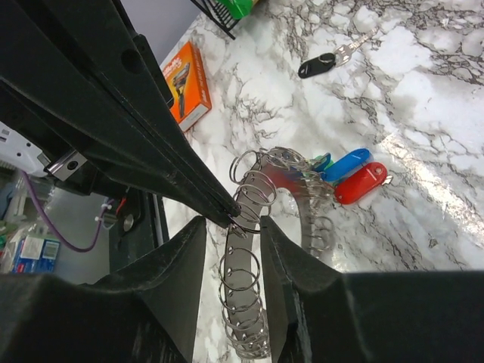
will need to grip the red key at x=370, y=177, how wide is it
about 0.8 inches
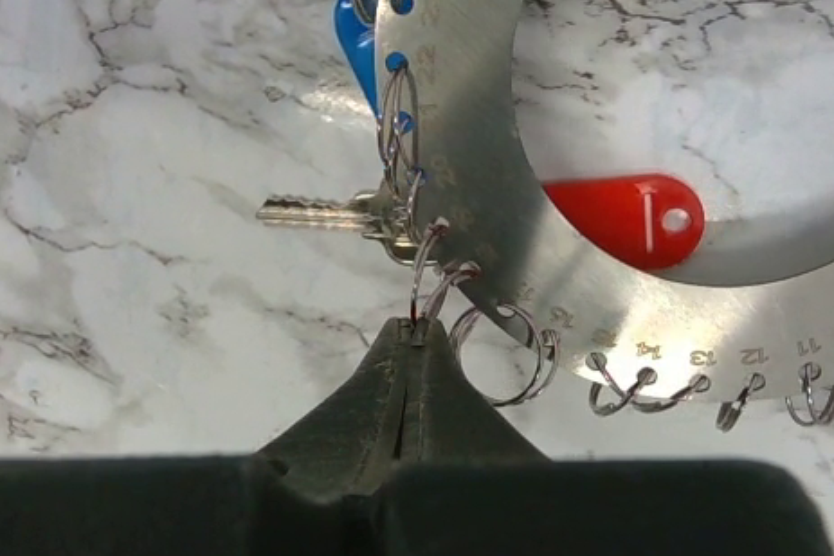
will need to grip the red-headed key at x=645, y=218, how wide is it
about 0.7 inches
